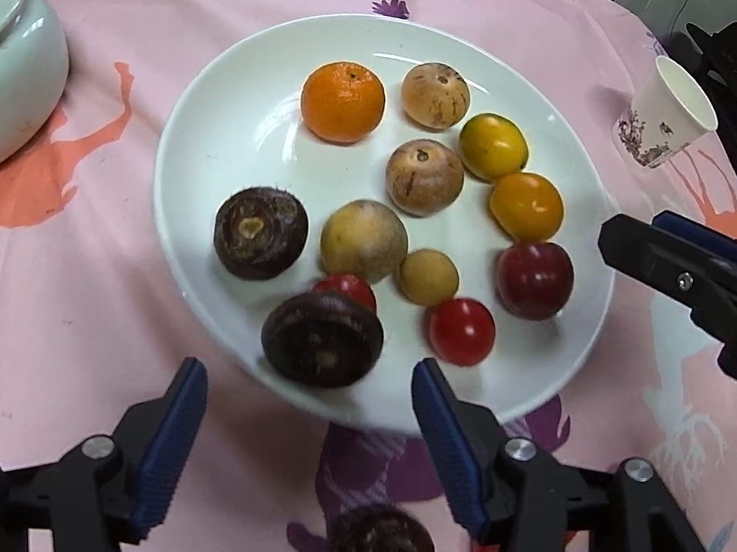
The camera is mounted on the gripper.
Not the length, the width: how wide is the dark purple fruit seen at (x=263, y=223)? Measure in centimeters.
4.2 cm

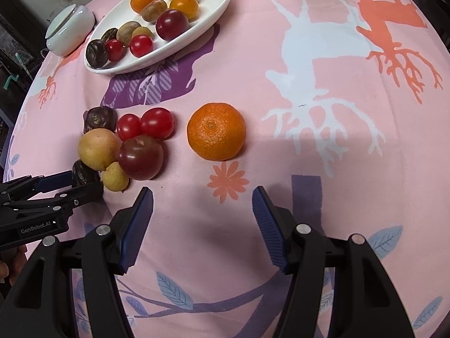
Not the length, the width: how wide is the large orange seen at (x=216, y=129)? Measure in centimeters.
4.4 cm

